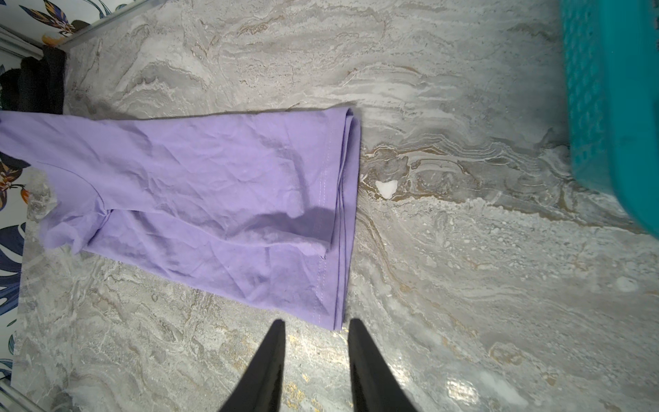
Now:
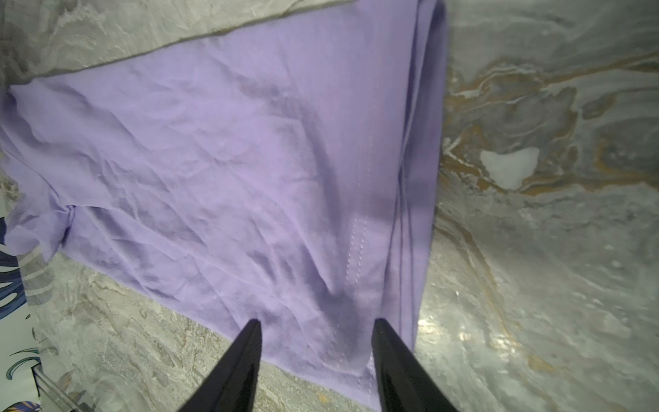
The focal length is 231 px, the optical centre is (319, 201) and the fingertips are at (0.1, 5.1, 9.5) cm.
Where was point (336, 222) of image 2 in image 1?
[307, 213]
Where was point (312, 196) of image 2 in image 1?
[296, 198]
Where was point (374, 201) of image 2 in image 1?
[327, 202]
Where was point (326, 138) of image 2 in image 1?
[305, 171]
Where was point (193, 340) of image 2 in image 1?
[197, 313]
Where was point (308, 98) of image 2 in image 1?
[297, 150]
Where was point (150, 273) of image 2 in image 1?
[173, 259]
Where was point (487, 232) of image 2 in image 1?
[379, 219]
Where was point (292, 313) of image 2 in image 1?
[278, 273]
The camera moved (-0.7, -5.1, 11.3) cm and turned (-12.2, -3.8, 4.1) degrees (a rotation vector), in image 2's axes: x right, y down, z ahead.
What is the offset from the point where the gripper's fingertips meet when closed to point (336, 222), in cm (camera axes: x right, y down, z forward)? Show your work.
In image 1: (307, 213)
Lens distortion: small
Corrected for the turn = (307, 213) rotated by (12.2, 3.8, -4.1) degrees = (321, 164)
Parallax in y = 164 - 222 = -58 px
Pixels from centre = 164 - 201 = -37 px
Depth = (focal length × move down - pixels from centre × move ahead) / parallax = (231 × (-5.1) - (-37) × 11.3) / (-58) = (-1178.1 - (-418.1)) / (-58) = -760 / (-58) = 13.1 cm
Right of the camera = (x - centre x) × depth / focal length = (336 - 319) × 13.1 / 231 = 1.0 cm
Down from the camera = (y - centre y) × depth / focal length = (222 - 201) × 13.1 / 231 = 1.2 cm
Offset = (right, down, depth) - fingertips = (1.0, 1.2, 13.1) - (0.1, 5.1, 9.5) = (0.9, -3.9, 3.6) cm
Is that point where the fingertips would close? no
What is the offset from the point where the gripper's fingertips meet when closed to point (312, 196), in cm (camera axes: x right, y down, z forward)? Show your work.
In image 1: (296, 198)
Lens distortion: small
Corrected for the turn = (296, 198) rotated by (12.2, 3.8, -4.1) degrees = (309, 149)
Parallax in y = 149 - 196 = -47 px
Pixels from centre = 149 - 201 = -52 px
Depth = (focal length × move down - pixels from centre × move ahead) / parallax = (231 × (-5.1) - (-52) × 11.3) / (-47) = (-1178.1 - (-587.6)) / (-47) = -590.5 / (-47) = 12.6 cm
Right of the camera = (x - centre x) × depth / focal length = (312 - 319) × 12.6 / 231 = -0.4 cm
Down from the camera = (y - centre y) × depth / focal length = (196 - 201) × 12.6 / 231 = -0.3 cm
Offset = (right, down, depth) - fingertips = (-0.4, -0.3, 12.6) - (0.1, 5.1, 9.5) = (-0.5, -5.4, 3.1) cm
Is that point where the fingertips would close? no
